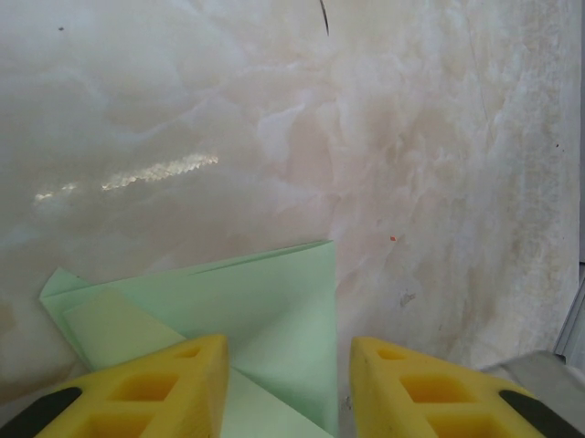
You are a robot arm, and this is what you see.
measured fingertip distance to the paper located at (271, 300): 0.018m
